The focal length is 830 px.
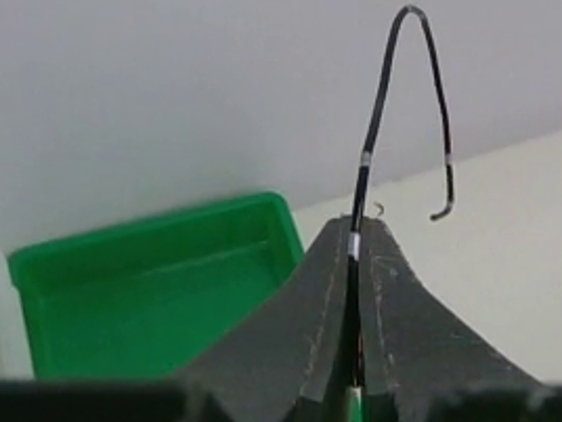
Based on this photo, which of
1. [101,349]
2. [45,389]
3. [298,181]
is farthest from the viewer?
[298,181]

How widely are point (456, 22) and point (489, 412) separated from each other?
70.2cm

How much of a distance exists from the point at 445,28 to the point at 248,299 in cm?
30.3

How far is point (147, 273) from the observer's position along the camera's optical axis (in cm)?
78.4

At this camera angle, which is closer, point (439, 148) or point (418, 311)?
point (418, 311)

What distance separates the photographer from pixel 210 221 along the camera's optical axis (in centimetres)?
75.8

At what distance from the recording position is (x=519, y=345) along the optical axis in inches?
29.20

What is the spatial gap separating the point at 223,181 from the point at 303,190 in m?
0.09

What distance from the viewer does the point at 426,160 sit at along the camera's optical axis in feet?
2.80

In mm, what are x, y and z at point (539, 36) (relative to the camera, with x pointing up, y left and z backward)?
(164, -242, -757)

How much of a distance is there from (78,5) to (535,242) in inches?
19.55

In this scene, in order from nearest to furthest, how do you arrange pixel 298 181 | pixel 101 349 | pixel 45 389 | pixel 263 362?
1. pixel 45 389
2. pixel 263 362
3. pixel 101 349
4. pixel 298 181

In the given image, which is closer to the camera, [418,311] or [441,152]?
[418,311]

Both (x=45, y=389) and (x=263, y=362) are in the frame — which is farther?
(x=263, y=362)

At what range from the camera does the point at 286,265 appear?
0.75 meters

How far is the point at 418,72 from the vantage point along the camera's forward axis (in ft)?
2.41

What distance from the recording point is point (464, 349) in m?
0.09

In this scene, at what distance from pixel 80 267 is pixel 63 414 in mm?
740

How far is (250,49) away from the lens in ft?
2.09

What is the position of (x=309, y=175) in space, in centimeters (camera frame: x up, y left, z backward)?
(3.4, -2.2, -79.9)

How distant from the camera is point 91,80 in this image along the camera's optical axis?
1.998 feet

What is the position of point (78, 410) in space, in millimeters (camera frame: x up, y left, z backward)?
(-8, 8, -34)

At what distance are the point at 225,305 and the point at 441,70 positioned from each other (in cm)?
29.2
